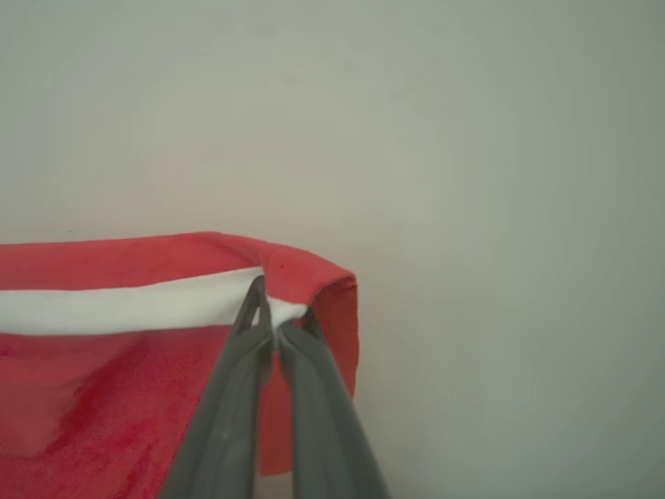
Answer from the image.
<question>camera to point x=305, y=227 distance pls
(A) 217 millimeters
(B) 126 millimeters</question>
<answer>(A) 217 millimeters</answer>
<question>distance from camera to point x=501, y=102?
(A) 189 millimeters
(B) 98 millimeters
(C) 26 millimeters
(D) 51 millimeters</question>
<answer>(A) 189 millimeters</answer>
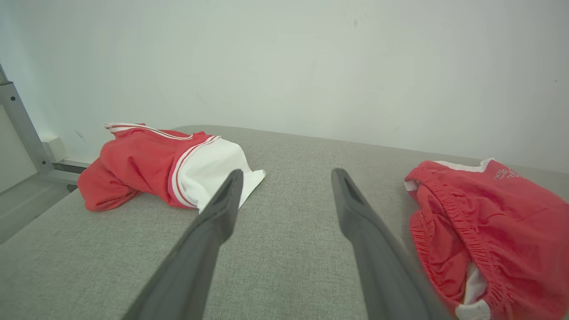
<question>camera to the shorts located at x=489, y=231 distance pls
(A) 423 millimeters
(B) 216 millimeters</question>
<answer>(B) 216 millimeters</answer>
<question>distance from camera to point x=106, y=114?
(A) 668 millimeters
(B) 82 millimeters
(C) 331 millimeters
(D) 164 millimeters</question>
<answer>(A) 668 millimeters</answer>
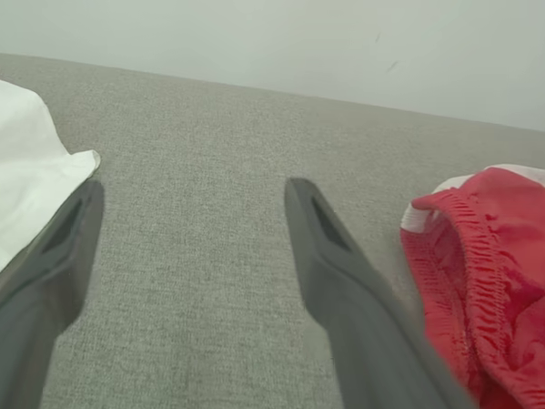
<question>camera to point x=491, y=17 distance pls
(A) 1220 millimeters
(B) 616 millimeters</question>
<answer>(B) 616 millimeters</answer>
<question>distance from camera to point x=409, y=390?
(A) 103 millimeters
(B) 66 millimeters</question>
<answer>(B) 66 millimeters</answer>
